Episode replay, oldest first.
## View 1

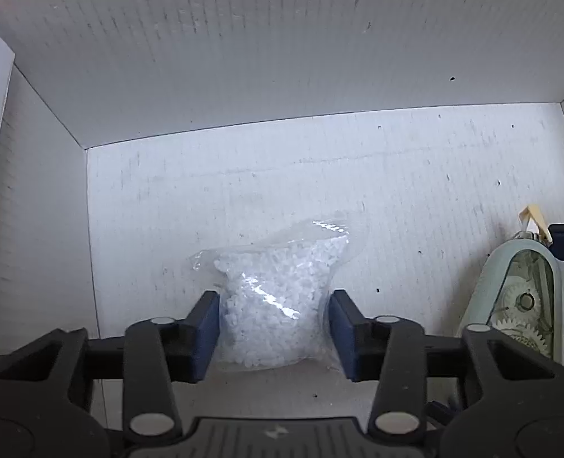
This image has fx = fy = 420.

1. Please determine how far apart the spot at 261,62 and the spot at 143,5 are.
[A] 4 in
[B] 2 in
B
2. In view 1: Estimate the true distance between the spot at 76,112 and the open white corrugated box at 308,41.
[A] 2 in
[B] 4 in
B
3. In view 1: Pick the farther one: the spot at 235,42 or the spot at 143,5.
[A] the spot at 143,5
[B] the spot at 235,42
B
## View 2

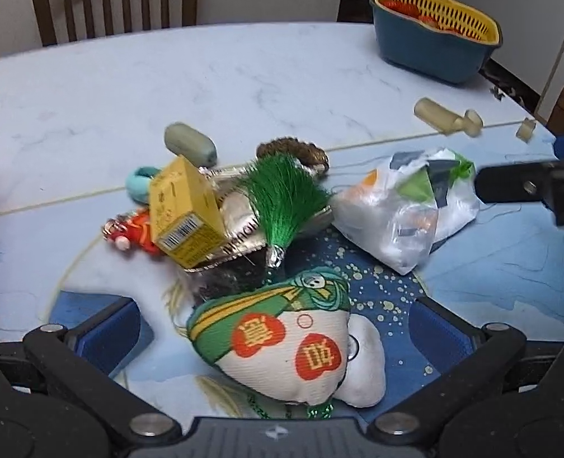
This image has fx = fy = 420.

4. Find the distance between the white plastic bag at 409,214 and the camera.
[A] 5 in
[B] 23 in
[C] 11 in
C
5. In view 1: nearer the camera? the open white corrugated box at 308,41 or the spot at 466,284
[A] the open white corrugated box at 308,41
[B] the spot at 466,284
A
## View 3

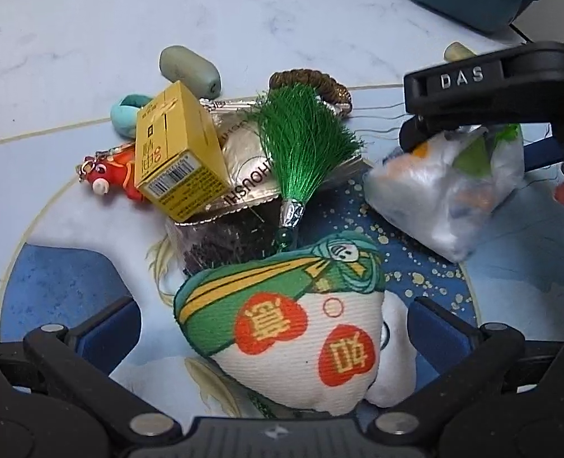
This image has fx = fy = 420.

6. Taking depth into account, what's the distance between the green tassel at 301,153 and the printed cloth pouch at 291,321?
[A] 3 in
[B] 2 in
A
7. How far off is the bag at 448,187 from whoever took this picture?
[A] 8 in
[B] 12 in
A
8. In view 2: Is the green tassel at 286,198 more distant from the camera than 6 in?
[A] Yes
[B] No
A
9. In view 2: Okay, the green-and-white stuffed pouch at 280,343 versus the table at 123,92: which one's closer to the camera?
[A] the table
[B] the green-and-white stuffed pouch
B
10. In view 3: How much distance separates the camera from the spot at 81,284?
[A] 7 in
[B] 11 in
A
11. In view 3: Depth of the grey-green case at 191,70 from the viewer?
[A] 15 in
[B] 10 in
B
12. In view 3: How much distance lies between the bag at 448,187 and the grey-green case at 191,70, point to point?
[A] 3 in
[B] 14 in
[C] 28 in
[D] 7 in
D
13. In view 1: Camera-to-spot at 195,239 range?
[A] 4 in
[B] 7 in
B
